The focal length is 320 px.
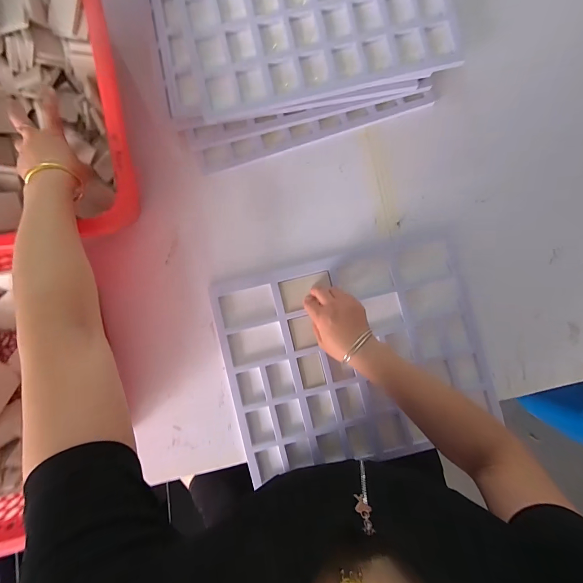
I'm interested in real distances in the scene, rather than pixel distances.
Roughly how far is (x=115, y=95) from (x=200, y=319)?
34.1cm

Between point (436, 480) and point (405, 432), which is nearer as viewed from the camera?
point (405, 432)

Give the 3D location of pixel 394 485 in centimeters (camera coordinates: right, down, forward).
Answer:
(19.4, 36.8, 60.5)

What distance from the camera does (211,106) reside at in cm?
50.3

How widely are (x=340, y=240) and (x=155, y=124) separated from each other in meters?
0.37

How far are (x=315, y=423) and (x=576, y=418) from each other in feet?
2.88

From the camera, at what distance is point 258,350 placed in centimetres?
53.8

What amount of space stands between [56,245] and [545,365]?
738 millimetres

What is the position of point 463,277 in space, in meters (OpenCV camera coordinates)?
(0.293, -0.023, 0.545)

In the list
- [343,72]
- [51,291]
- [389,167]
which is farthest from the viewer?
[389,167]

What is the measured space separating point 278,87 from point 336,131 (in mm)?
122

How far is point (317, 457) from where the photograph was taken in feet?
1.72

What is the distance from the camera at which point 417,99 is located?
55.6 cm

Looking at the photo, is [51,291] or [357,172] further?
[357,172]

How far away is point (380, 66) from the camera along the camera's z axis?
19.98 inches

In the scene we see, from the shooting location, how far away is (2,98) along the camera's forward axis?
0.47 meters

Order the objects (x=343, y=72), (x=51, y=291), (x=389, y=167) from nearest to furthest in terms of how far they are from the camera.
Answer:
(x=51, y=291), (x=343, y=72), (x=389, y=167)

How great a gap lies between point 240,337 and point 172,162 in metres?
0.32

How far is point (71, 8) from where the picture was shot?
0.45 m

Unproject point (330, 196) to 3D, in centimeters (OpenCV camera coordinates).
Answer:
(6.9, -16.8, 56.4)

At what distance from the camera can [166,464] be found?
526 mm

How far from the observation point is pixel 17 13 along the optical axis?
1.394 feet

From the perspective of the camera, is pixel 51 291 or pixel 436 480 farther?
pixel 436 480
